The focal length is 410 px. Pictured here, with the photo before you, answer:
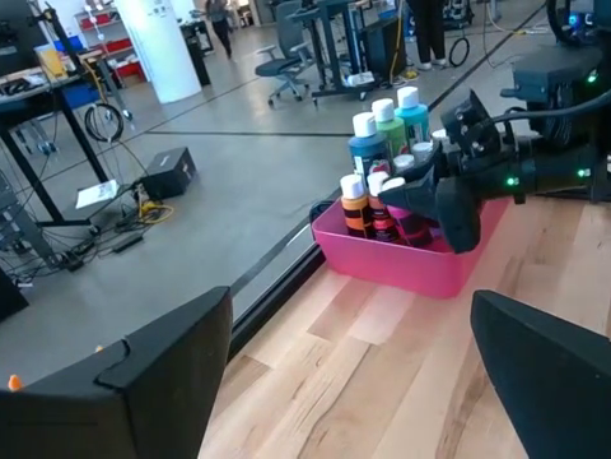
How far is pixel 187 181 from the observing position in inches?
129.14

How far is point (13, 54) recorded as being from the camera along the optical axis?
8.142ft

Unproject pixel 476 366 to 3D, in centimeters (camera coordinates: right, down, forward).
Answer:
(15.3, 12.2, 36.2)

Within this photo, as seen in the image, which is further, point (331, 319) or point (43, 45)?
point (43, 45)

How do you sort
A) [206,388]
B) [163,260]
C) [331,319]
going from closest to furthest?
1. [206,388]
2. [331,319]
3. [163,260]

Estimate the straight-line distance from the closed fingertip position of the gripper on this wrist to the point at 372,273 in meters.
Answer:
0.382

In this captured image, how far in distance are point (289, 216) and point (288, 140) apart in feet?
4.392

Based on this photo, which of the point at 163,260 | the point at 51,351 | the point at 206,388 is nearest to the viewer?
the point at 206,388

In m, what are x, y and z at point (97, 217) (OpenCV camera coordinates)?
(-1.530, -0.089, 3.056)

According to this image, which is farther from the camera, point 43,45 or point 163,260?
point 43,45

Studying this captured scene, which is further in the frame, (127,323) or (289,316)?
(127,323)

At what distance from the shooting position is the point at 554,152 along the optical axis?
0.361m

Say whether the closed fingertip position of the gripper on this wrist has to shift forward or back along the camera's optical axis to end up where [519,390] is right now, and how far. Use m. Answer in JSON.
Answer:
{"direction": "back", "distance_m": 0.025}

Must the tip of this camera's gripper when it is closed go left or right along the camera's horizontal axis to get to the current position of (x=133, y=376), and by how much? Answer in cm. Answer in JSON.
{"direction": "left", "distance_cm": 3.9}

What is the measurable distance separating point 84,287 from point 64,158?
278.5 centimetres

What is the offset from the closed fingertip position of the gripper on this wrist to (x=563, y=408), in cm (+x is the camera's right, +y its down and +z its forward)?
(3.3, 1.2, -3.7)

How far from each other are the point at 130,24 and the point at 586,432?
6.552 meters

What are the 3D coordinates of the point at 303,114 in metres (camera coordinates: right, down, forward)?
(-0.018, -1.161, 4.170)

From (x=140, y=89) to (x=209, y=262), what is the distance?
214.77 inches

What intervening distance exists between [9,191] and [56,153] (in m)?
2.730

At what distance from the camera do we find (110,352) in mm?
70

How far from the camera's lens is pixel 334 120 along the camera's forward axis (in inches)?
149.29

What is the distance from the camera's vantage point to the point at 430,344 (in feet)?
1.294

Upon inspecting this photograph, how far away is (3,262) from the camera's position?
2704 millimetres

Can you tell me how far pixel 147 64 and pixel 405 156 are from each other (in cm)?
614.9

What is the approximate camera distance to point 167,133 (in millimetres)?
4741

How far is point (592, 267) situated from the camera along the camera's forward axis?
1.393 feet
